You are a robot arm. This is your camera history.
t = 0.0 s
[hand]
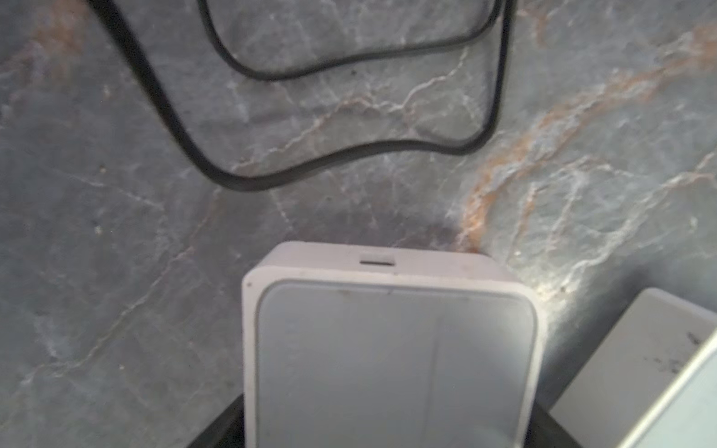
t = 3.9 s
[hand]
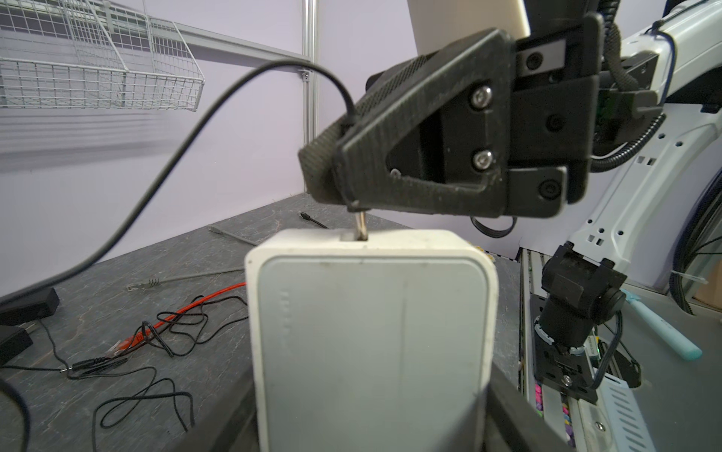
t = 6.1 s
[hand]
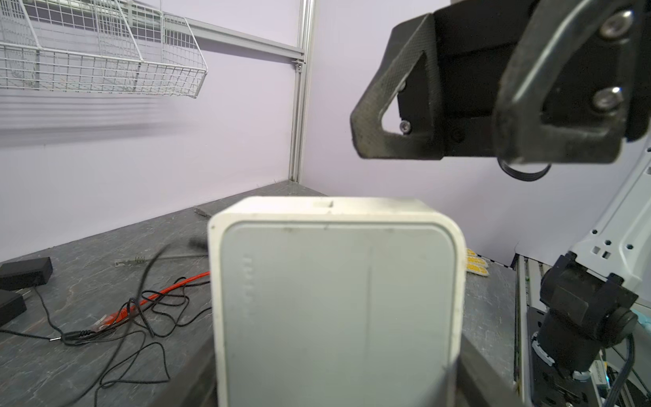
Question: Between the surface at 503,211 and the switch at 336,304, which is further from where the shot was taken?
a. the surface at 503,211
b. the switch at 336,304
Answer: a

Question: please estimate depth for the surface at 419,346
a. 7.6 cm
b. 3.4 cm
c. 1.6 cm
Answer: a

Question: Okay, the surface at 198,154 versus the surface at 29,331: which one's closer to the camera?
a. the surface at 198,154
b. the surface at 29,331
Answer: b

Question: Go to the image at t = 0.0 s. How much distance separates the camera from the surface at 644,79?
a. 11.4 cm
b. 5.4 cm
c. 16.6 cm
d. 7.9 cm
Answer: d

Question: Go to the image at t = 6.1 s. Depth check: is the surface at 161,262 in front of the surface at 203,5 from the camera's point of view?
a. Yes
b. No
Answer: a

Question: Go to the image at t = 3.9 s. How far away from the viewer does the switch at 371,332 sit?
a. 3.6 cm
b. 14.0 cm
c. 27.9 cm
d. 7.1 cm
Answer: d

